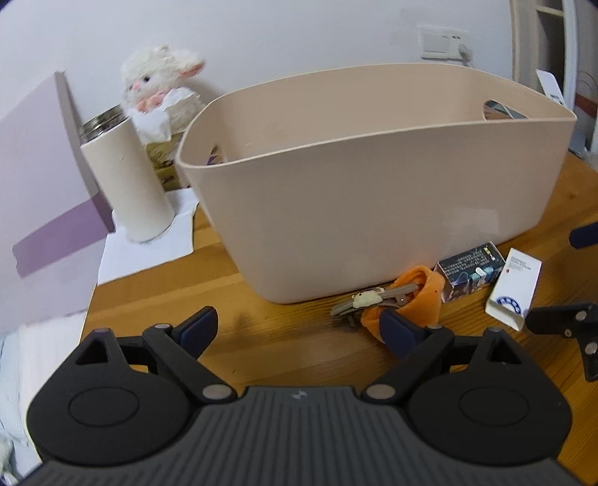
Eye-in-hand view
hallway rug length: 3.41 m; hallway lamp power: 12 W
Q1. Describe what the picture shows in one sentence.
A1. A black gripper faces a wooden table holding a large beige tub, a bottle, a fluffy white plush toy, a hair clip, an orange item and two small boxes.

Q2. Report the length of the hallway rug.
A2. 3.41 m

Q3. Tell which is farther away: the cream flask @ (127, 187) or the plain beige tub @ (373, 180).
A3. the cream flask

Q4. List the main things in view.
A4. Tub, flask, plush toy, hair clip, orange item, two small boxes, wall socket, table, gripper

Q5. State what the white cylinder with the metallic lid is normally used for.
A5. Holding drinks

